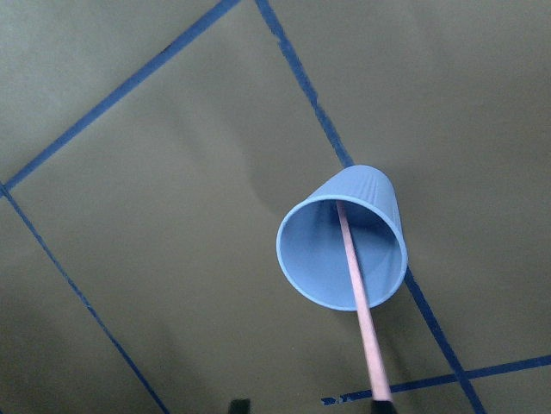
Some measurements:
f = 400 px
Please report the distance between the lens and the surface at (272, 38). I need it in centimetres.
approx. 32.0 cm
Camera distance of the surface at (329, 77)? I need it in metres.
approx. 0.316 m
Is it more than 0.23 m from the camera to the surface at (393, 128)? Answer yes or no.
yes
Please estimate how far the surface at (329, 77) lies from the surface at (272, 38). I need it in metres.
approx. 0.056 m
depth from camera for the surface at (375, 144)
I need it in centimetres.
approx. 32.5 cm
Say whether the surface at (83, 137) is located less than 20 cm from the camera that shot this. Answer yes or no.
no
